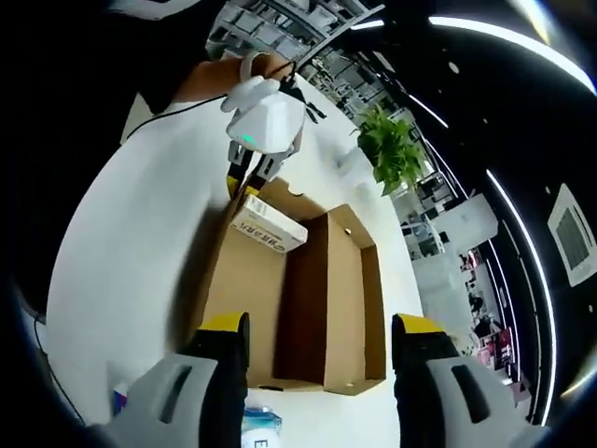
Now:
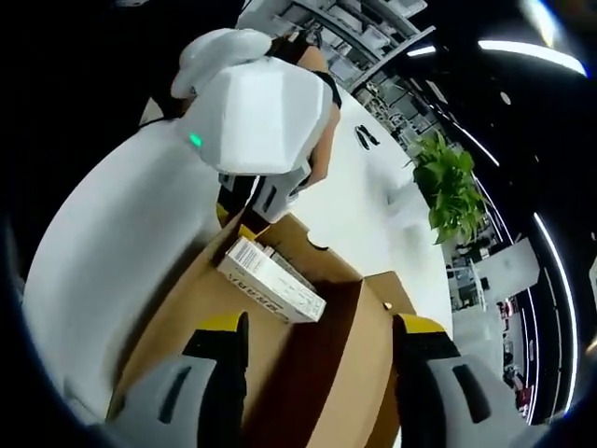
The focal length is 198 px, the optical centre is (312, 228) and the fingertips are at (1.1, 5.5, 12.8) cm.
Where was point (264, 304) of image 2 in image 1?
[266, 241]
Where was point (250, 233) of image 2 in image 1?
[255, 191]
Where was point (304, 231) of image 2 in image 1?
[286, 186]
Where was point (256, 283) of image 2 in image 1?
[265, 223]
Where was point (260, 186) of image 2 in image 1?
[262, 159]
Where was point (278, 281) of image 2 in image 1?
[276, 217]
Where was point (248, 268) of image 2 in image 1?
[259, 213]
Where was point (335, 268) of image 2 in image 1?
[309, 208]
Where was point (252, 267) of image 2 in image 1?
[261, 212]
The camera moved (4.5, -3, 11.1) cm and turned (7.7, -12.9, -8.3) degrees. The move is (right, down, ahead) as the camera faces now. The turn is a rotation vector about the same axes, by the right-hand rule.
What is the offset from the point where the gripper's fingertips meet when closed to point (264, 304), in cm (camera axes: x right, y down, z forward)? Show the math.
In image 1: (266, 241)
Lens distortion: small
Corrected for the turn = (266, 241) rotated by (-7.7, 12.9, 8.3) degrees = (308, 264)
Shift in x = 308 - 264 = 44 px
Pixels from centre = 308 - 312 = -4 px
Depth = (focal length * move right - pixels from centre * move ahead) / shift = (198 * 4.5 - (-4) * 11.1) / 44 = (891 - (-44.4)) / 44 = 935.4 / 44 = 21.3 cm
Right of the camera ~ -5.5 cm
Down from the camera ~ 8.7 cm
From the fingertips = (right, down, depth) - fingertips = (-5.5, 8.7, 21.3) - (1.1, 5.5, 12.8) = (-6.6, 3.2, 8.5) cm
Between the fingers? no
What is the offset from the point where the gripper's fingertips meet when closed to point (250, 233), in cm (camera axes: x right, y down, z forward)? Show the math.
In image 1: (255, 191)
Lens distortion: small
Corrected for the turn = (255, 191) rotated by (-7.7, 12.9, 8.3) degrees = (305, 215)
Shift in x = 305 - 250 = 55 px
Pixels from centre = 305 - 312 = -7 px
Depth = (focal length * move right - pixels from centre * move ahead) / shift = (198 * 4.5 - (-7) * 11.1) / 55 = (891 - (-77.7)) / 55 = 968.7 / 55 = 17.6 cm
Right of the camera ~ -5.7 cm
Down from the camera ~ 0.4 cm
From the fingertips = (right, down, depth) - fingertips = (-5.7, 0.4, 17.6) - (1.1, 5.5, 12.8) = (-6.8, -5.1, 4.8) cm
Between the fingers? no
